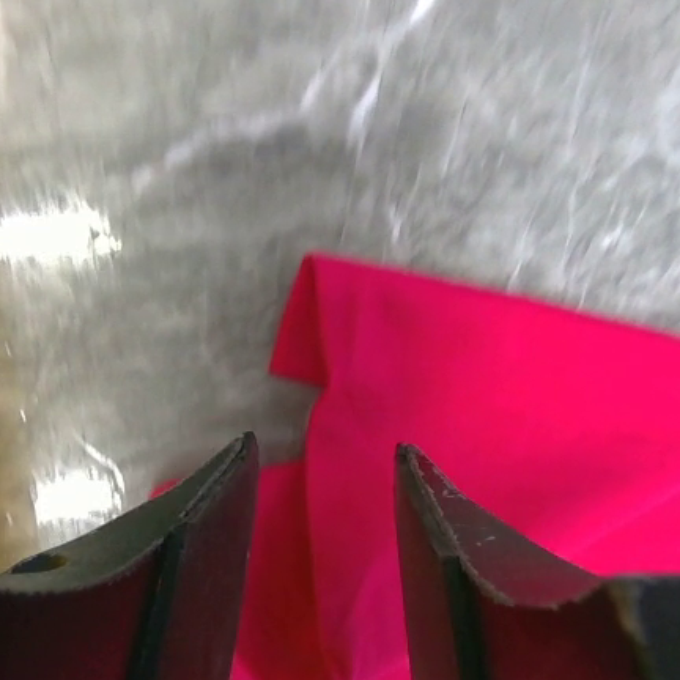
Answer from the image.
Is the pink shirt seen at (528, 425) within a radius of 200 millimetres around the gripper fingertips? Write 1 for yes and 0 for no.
1

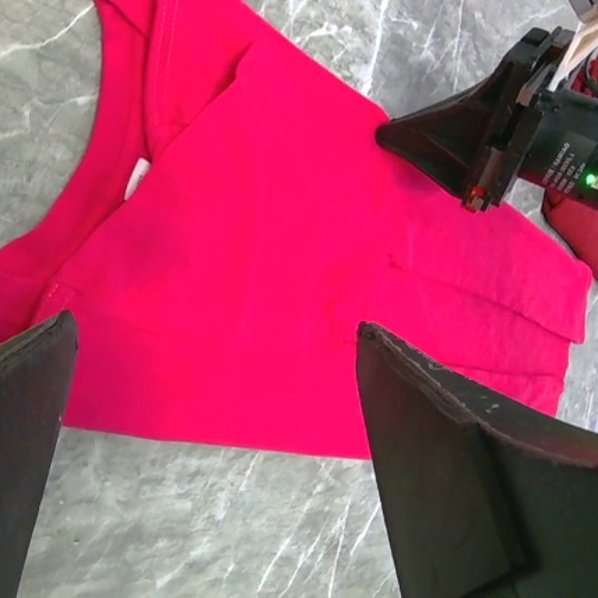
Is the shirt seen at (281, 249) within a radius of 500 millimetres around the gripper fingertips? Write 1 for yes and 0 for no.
1

